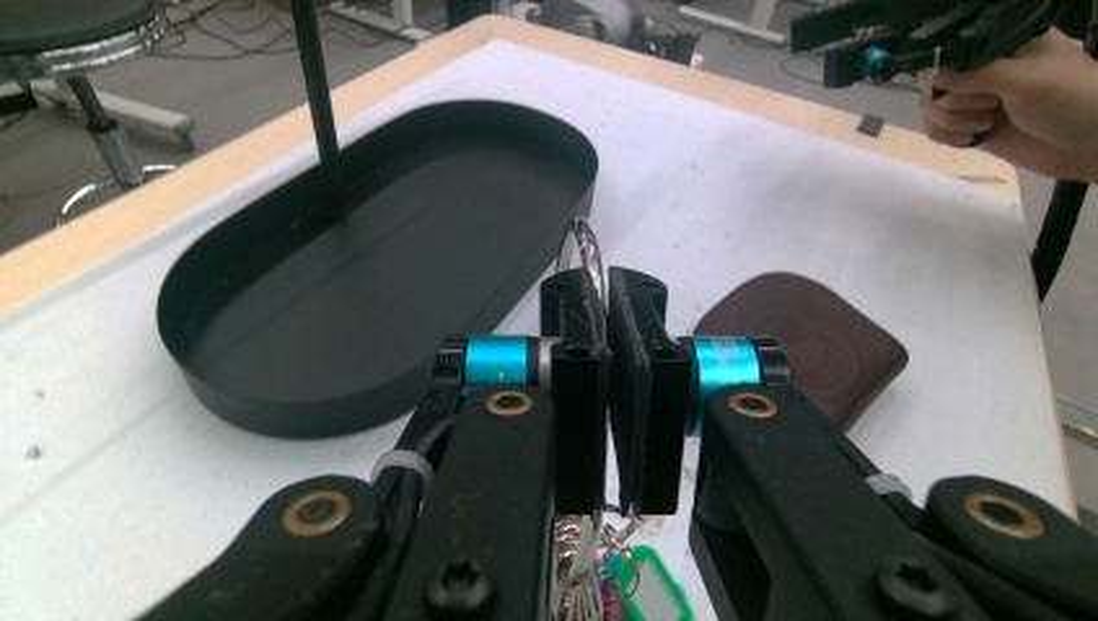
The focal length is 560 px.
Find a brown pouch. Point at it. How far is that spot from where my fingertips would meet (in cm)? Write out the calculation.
Where the fingertips would meet: pixel (597, 347), depth ~ 11.4 cm
Brown pouch: pixel (845, 355), depth ~ 27.6 cm
Ahead = object depth - fingertip depth = 27.6 - 11.4 = 16.2 cm
Right of the fingertips ~ 13.6 cm
Down from the fingertips ~ 1.5 cm
Total distance = sqrt(ahead**2 + right**2 + down**2) = sqrt(16.2**2 + 13.6**2 + 1.5**2) = 21.2 cm
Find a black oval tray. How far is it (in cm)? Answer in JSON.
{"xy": [317, 293], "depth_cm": 31.3}
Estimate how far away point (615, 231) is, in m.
0.376
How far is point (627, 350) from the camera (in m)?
0.089
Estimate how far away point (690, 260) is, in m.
0.363
